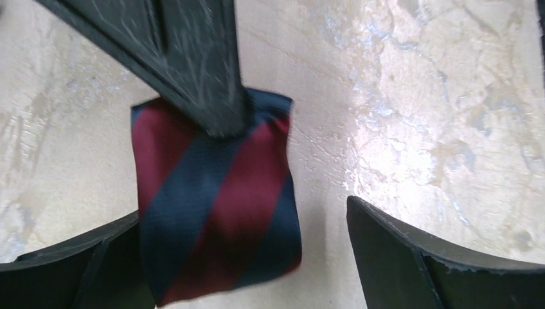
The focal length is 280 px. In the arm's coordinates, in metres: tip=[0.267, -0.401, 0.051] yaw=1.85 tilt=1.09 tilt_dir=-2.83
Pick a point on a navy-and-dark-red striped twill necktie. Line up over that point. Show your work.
Navy-and-dark-red striped twill necktie: at (220, 233)
Where the gripper would land: (262, 201)
Error right in the image ~ -0.006 m
Error up in the image ~ -0.015 m
Image right, in the arm's axes = (cos(yaw), sin(yaw)) = (cos(1.85), sin(1.85)) = (-0.276, 0.961)
Image up, in the arm's axes = (-sin(yaw), cos(yaw)) = (-0.961, -0.276)
Move = error right * image right + error up * image up = -0.006 * (-0.276, 0.961) + (-0.015) * (-0.961, -0.276) = (0.016, -0.002) m
Goal = tip + move = (0.267, -0.401) + (0.016, -0.002) = (0.283, -0.403) m
Distance to move = sqrt(0.016**2 + (-0.002)**2) = 0.016 m
Lined up before moving (within 0.02 m)? 0.016 < 0.02, so yes
